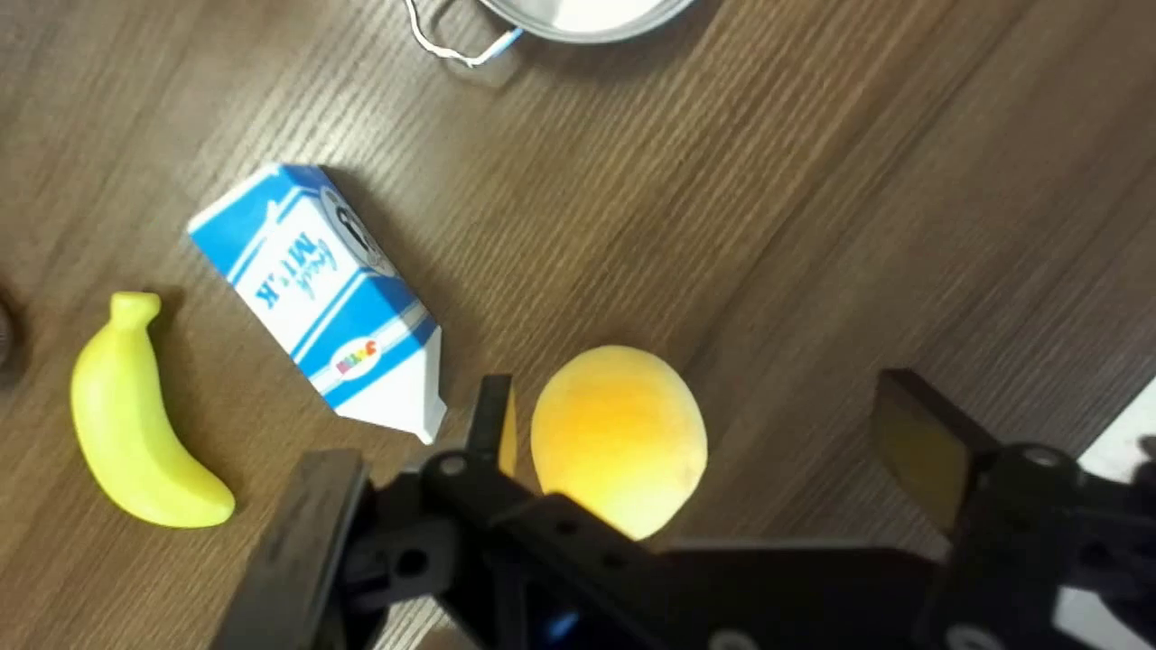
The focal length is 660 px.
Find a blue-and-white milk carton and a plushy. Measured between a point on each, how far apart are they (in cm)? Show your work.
Blue-and-white milk carton: pixel (316, 289), depth ≈ 21.5 cm
Plushy: pixel (619, 437), depth ≈ 20.6 cm
Difference across the image ≈ 10.8 cm
Depth difference = 21.5 − 20.6 = 0.9 cm
Total distance = √(difference across the image² + depth difference²) = √(10.8² + 0.9²) = 10.8 cm
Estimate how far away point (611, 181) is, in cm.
24.7
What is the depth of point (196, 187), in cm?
25.1
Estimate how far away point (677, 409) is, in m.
0.216
